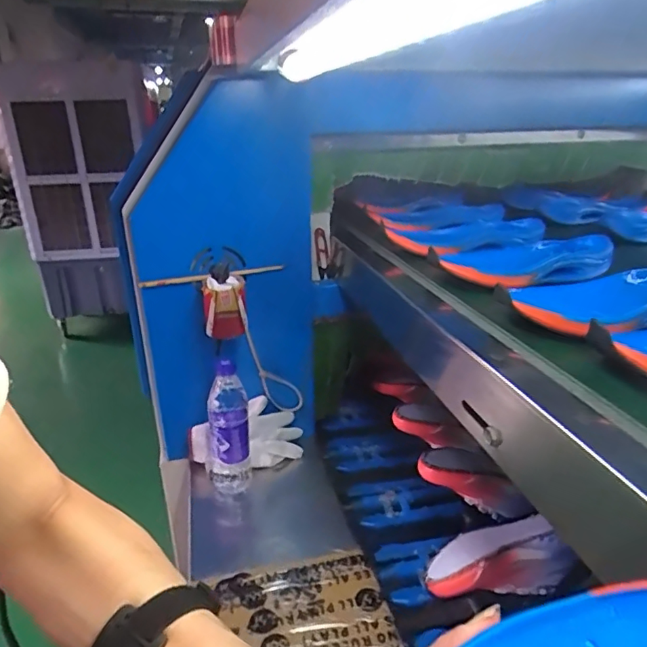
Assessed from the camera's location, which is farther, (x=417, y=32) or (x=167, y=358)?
(x=167, y=358)

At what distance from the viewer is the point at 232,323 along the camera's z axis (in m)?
0.782

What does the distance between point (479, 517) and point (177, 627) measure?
25.01 inches

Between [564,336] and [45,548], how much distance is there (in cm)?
44.7

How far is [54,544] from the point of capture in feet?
1.042

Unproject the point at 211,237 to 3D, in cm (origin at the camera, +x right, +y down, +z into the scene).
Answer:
(-21.3, -16.3, 95.4)

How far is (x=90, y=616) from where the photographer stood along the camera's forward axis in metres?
0.298

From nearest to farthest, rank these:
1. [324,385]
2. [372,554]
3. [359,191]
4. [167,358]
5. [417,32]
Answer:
[417,32], [372,554], [167,358], [359,191], [324,385]

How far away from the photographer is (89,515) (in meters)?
0.336

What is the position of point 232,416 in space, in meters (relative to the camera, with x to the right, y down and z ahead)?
(-0.143, 0.146, 0.801)

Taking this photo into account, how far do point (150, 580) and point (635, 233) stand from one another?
824mm

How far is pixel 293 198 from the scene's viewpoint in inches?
34.41

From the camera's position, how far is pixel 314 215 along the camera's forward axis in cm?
85.7

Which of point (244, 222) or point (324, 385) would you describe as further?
point (324, 385)

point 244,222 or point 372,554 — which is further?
point 244,222

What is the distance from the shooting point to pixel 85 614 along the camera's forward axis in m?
0.300

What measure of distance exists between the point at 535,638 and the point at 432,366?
0.325 metres

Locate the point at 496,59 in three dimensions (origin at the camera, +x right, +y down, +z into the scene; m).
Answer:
(0.225, -0.344, 0.655)

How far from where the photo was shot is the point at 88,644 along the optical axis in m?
0.294

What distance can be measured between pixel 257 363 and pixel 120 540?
0.563 meters

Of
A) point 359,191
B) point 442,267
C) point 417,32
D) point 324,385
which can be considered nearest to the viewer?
point 417,32

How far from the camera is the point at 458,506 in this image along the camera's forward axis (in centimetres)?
83.7

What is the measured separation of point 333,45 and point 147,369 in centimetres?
62.6
